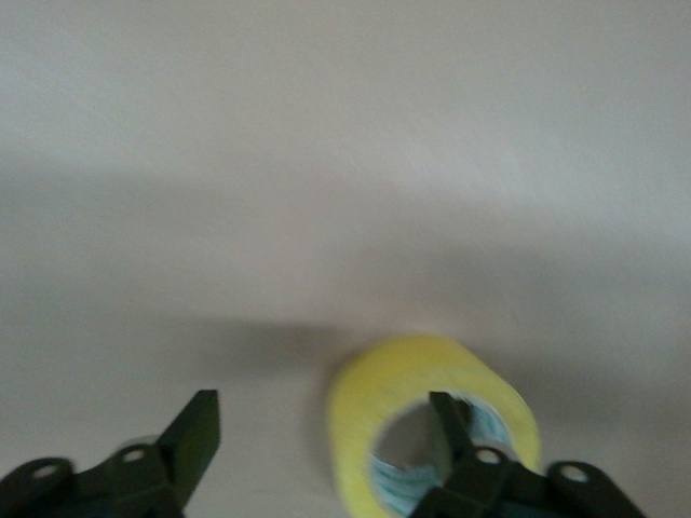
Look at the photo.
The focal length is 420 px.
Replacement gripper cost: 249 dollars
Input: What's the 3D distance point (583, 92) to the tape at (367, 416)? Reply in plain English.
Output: About 22.0 cm, straight-line.
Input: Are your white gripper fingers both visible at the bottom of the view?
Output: Both fingers are visible at the bottom, but they are black, not white.
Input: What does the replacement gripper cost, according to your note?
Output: The replacement gripper costs 249 dollars.
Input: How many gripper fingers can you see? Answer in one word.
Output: Two
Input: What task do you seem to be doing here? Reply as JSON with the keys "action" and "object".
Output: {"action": "grasping", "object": "roll of tape"}
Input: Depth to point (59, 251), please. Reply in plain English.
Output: Depth: 22.0 cm.
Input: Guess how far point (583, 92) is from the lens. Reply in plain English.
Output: Roughly 24.3 cm from the viewpoint.
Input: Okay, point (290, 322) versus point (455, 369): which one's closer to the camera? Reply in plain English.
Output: I'd say point (455, 369).
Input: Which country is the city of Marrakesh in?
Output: Marrakesh is in Morocco.
